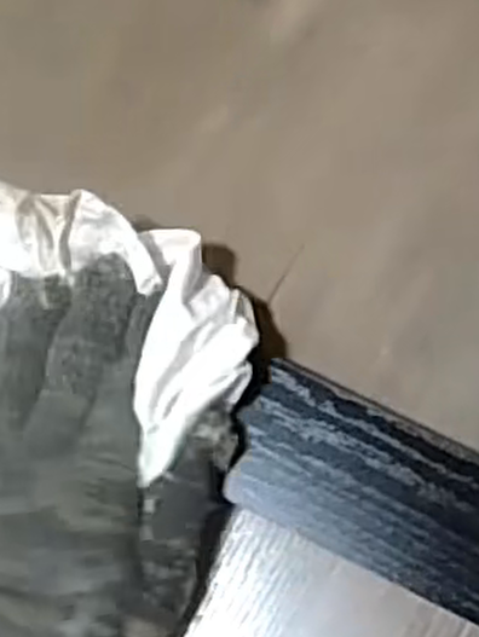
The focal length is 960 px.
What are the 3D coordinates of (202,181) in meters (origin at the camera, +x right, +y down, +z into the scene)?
(-0.014, -0.056, 0.401)

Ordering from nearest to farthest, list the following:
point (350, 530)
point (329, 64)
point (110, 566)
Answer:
1. point (110, 566)
2. point (350, 530)
3. point (329, 64)

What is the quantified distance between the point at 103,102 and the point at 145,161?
0.034 meters

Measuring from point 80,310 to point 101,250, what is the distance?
2.8cm

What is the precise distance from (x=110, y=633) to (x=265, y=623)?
6.9cm

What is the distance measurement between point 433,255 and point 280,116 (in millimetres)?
87

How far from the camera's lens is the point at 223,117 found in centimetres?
40.6

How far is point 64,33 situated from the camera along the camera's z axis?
0.429 m

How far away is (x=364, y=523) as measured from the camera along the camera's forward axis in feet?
1.165

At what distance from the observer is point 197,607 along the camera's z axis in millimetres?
363

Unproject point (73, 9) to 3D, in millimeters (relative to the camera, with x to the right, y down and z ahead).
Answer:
(-71, -135, 432)

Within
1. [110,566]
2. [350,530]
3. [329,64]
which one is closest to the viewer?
[110,566]

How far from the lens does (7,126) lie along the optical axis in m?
0.420

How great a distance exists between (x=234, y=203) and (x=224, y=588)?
0.151 metres

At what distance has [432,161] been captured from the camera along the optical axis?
39.1 centimetres

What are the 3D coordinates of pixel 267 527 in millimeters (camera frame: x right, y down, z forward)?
(11, 78, 362)

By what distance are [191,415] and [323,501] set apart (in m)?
0.063

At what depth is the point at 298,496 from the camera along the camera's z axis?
1.181 ft

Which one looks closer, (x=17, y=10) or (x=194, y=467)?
(x=194, y=467)

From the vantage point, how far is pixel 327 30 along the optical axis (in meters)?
0.407

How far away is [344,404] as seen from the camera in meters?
0.358

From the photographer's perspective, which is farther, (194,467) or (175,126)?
(175,126)
